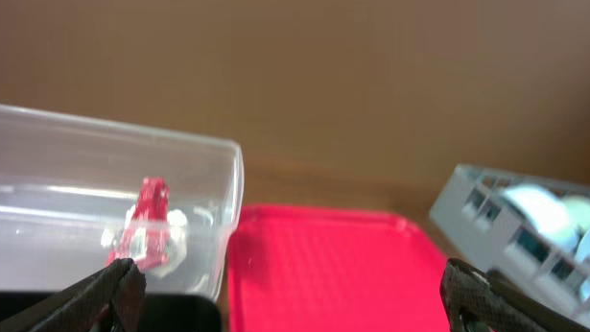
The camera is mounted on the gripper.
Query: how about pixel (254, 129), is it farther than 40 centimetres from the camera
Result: Yep.
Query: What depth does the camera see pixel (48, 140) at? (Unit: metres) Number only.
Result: 0.36
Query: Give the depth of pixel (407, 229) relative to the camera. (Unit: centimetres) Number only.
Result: 49
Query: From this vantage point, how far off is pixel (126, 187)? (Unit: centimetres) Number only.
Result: 41
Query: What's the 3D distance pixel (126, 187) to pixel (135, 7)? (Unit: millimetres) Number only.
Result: 288
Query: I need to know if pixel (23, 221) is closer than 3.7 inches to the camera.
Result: Nope.
